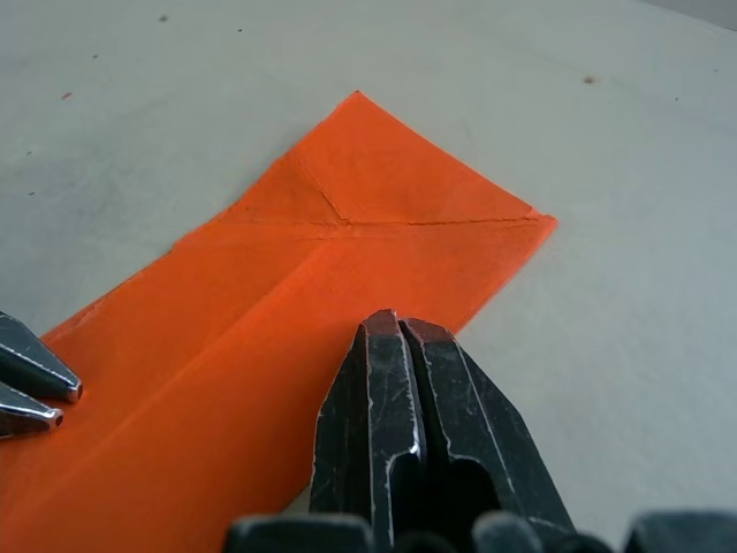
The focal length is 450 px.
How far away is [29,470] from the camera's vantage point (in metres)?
0.094

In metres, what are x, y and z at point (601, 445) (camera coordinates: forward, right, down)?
(0.092, 0.048, 0.035)

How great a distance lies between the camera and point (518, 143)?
143mm

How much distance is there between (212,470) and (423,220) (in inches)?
3.06

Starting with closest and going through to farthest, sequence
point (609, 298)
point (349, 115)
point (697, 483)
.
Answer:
1. point (697, 483)
2. point (609, 298)
3. point (349, 115)

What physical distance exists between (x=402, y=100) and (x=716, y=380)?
122mm

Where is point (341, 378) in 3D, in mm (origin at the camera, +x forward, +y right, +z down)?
(75, -5, 18)

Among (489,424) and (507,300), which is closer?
(489,424)

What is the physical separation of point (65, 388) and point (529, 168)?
135mm

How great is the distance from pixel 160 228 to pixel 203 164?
0.028 metres

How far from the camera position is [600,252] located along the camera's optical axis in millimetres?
119

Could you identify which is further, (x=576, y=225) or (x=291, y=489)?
(x=576, y=225)

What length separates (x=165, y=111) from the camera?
0.554ft

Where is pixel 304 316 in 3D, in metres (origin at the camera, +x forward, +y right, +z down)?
(0.109, -0.016, 0.010)

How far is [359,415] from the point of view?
0.209 ft

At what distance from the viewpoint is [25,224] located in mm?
141

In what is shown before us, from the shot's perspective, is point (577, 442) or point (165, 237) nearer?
point (577, 442)

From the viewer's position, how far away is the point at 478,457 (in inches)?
2.25

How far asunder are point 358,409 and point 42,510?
0.244 ft

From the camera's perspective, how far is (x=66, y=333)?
0.370ft

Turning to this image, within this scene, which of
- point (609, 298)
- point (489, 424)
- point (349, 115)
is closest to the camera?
point (489, 424)

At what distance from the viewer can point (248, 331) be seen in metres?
0.107

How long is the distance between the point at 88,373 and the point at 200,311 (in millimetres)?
29
